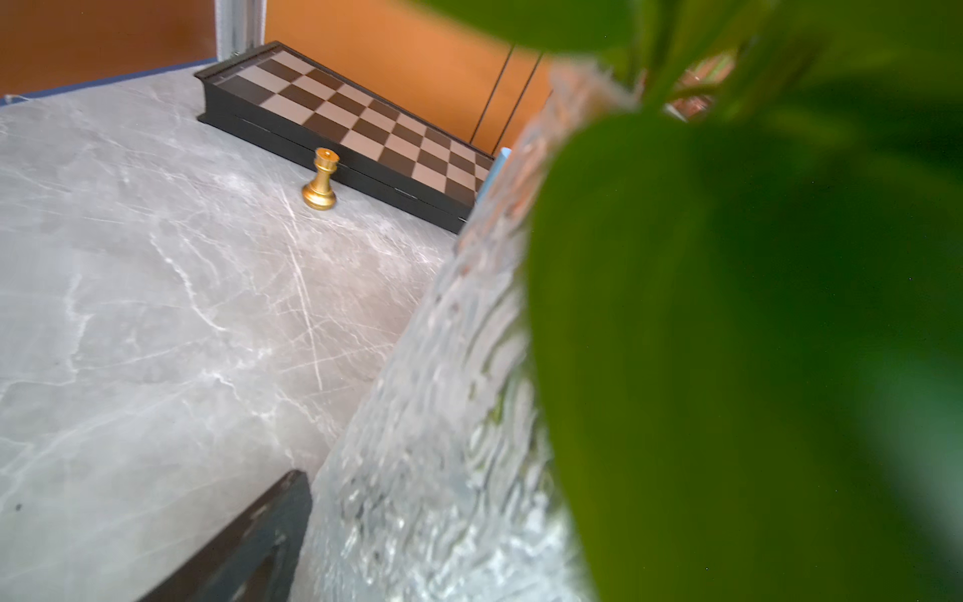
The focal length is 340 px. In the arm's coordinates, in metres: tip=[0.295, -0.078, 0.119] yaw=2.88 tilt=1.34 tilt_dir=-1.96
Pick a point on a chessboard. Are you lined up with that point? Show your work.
Chessboard: at (279, 101)
Spot straight below the gripper: (363, 569)
Offset right in the image ≈ -0.167 m
Offset up in the image ≈ 0.314 m
Image right, in the arm's axes = (cos(yaw), sin(yaw)) = (cos(2.88), sin(2.88)) = (-0.966, 0.259)
Image up, in the arm's axes = (-sin(yaw), cos(yaw)) = (-0.259, -0.966)
Move = offset right × image right + offset up × image up = -0.167 × (-0.966, 0.259) + 0.314 × (-0.259, -0.966) = (0.080, -0.347) m
Target = tip + move = (0.295, -0.078) + (0.080, -0.347) = (0.375, -0.425) m
Length of the move = √(0.080² + (-0.347)²) = 0.356 m
Lined up (within 0.02 m)? 0.356 ≥ 0.02, so no
